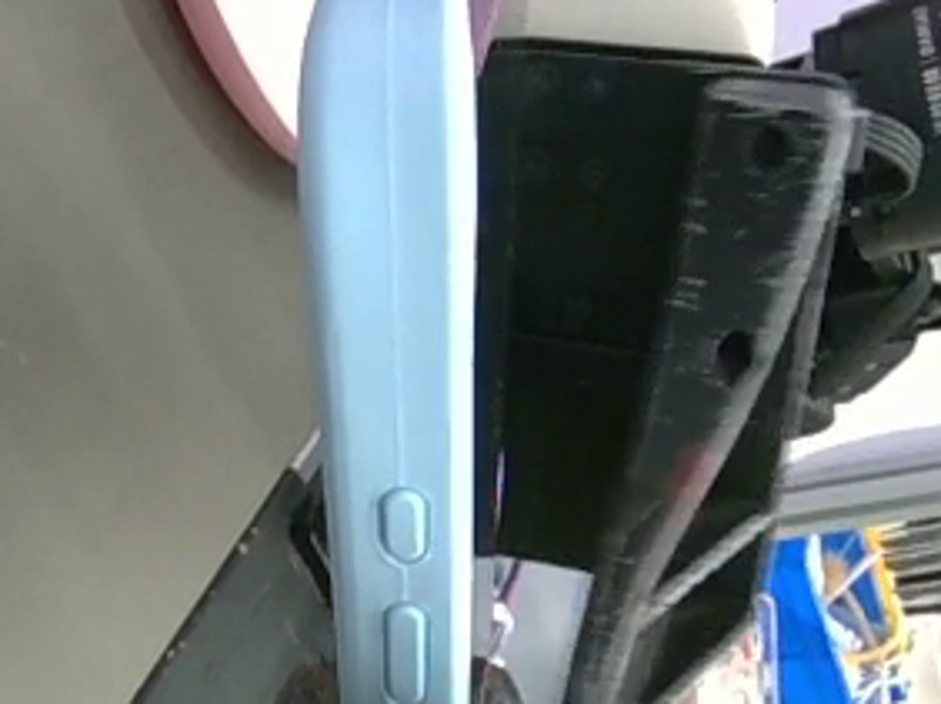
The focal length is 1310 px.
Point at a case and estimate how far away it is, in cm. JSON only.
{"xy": [392, 228], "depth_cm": 9.7}
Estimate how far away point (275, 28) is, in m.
0.507
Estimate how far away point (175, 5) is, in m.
0.458
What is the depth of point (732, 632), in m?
0.248
